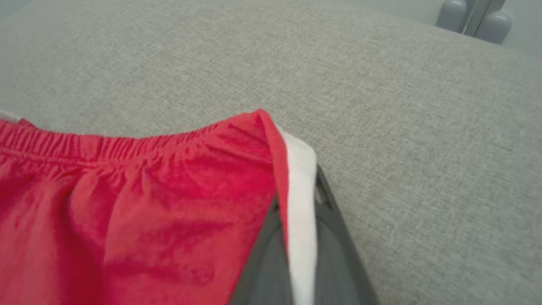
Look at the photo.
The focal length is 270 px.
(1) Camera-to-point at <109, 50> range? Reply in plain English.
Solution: Its depth is about 23.7 centimetres.
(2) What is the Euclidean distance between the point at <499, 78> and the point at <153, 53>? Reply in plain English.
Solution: They're about 25.5 centimetres apart.
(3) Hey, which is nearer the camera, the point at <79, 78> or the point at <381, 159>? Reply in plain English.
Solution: I'd say the point at <381, 159>.
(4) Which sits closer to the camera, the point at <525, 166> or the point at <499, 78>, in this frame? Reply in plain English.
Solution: That's the point at <525, 166>.
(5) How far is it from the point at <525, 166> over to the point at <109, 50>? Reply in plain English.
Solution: I'd say 30.7 centimetres.
